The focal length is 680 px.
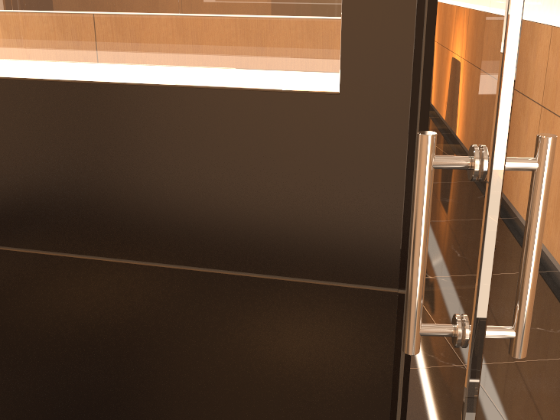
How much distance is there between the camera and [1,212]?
2.07 meters

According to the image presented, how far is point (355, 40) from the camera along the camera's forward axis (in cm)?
164

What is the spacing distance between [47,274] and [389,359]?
106 cm

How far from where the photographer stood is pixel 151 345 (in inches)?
81.7

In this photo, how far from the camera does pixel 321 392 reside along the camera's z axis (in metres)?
1.97

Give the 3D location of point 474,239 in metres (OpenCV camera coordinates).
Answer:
(0.25, 0.04, 0.86)

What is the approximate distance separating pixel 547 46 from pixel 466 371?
4.06m

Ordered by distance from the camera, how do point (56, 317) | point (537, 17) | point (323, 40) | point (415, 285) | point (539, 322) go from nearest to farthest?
point (415, 285)
point (323, 40)
point (56, 317)
point (539, 322)
point (537, 17)

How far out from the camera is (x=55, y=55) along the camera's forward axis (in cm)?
186

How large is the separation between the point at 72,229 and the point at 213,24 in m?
0.75

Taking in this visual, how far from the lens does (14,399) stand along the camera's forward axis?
90.3 inches

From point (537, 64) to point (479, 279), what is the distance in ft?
13.9

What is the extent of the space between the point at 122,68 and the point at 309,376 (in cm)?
100

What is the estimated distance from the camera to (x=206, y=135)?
1813 millimetres

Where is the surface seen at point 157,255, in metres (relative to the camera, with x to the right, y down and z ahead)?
(-0.35, 0.13, 1.97)

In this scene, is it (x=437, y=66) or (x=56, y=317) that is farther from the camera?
(x=56, y=317)

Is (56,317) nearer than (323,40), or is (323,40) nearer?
(323,40)

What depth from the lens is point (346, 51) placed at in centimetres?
165

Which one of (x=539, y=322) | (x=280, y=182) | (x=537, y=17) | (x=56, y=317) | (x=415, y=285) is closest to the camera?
(x=415, y=285)

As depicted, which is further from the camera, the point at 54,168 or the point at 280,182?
the point at 54,168

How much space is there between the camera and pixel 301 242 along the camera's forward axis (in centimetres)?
184

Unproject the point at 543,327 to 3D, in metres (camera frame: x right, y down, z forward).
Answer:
(1.39, 0.62, 3.53)

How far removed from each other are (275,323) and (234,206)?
36 centimetres
